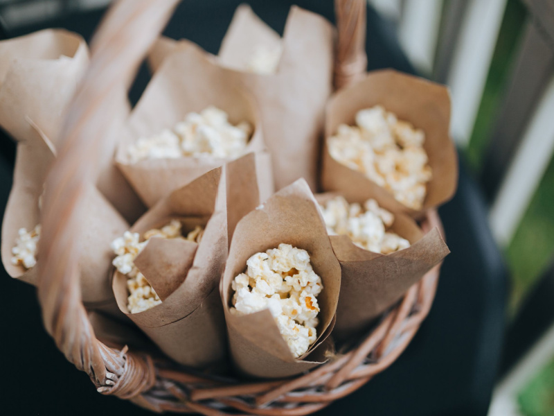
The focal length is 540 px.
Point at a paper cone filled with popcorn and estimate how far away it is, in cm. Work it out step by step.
Location: (177, 272)
Edge pixels: (172, 358), (184, 186)
Apparent span = √((184 − 172)² + (358 − 186)²) = 172 px
Actual span ≈ 13.3 cm
Depth = focal length × actual span / apparent span = 540 × 13.3 / 172 = 41.8 cm
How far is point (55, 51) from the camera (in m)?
0.504
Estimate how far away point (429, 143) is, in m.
0.545
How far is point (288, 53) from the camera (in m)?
0.523
